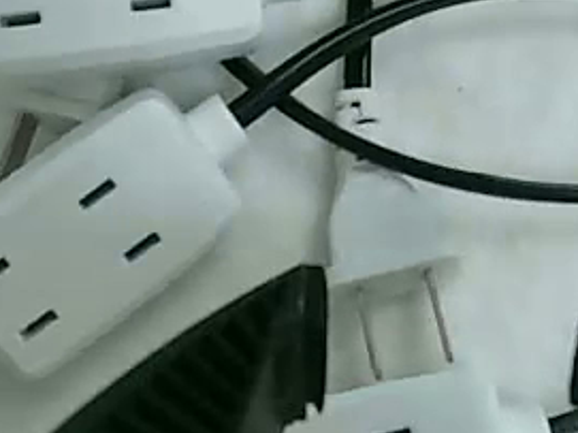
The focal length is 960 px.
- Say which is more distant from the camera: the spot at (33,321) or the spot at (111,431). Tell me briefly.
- The spot at (33,321) is more distant.
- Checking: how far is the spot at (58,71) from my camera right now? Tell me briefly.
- 16.9 cm.
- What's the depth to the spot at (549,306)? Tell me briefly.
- Maybe 17.0 cm.
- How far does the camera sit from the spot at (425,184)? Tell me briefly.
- 17.8 cm from the camera.
